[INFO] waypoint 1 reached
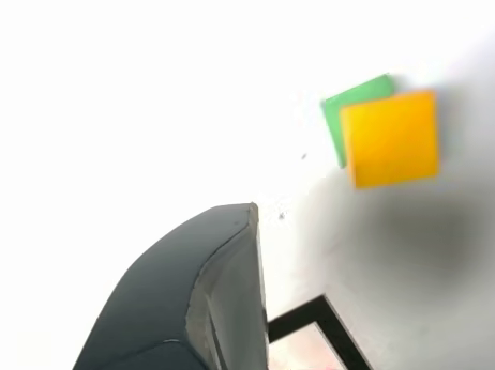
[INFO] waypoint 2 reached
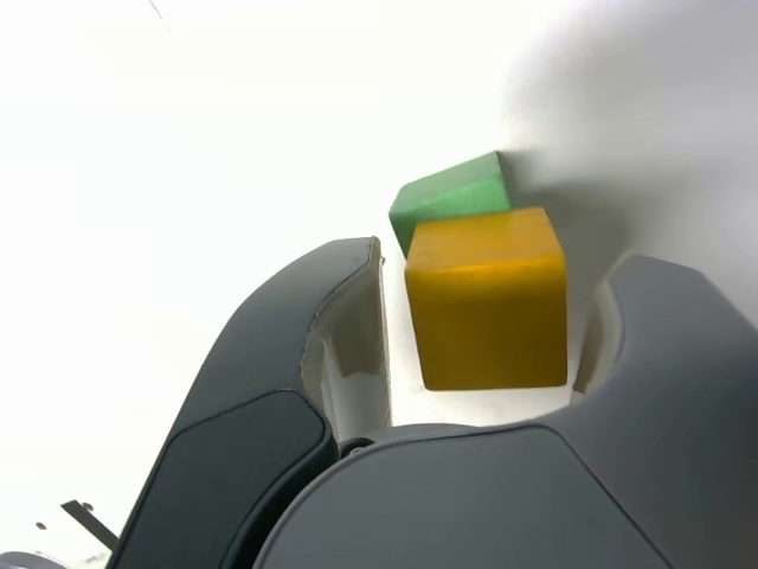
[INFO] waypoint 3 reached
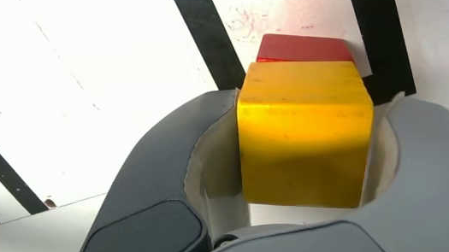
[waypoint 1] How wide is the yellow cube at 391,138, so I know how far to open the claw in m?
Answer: 0.046m
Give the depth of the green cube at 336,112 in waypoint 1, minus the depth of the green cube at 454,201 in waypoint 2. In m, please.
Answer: 0.082m
